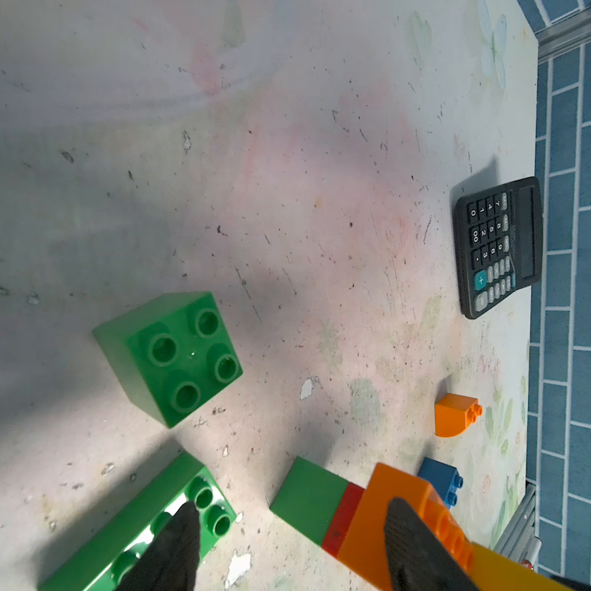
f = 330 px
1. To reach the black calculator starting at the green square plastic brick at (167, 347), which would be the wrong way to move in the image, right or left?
left
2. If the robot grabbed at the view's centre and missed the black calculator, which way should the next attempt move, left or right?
right
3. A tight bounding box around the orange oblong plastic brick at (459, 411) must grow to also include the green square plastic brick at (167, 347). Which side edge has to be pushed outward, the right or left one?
left
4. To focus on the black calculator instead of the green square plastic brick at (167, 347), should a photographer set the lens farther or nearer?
farther
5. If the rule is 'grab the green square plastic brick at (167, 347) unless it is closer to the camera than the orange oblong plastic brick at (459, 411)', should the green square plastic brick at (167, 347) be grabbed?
no
